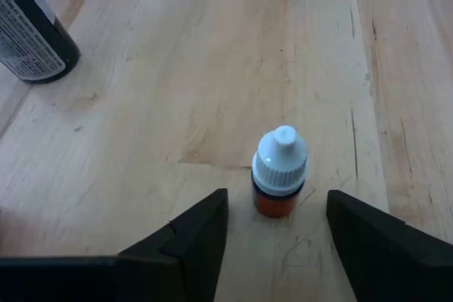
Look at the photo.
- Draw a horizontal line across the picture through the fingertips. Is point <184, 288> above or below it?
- In the picture, point <184, 288> is below the fingertips.
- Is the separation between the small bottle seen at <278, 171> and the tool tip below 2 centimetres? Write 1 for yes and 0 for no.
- 0
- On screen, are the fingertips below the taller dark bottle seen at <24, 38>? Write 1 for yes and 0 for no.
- 1.
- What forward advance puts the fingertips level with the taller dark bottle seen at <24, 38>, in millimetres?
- 37 millimetres ahead.
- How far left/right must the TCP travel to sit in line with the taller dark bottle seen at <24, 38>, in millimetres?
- Approximately 115 millimetres left.
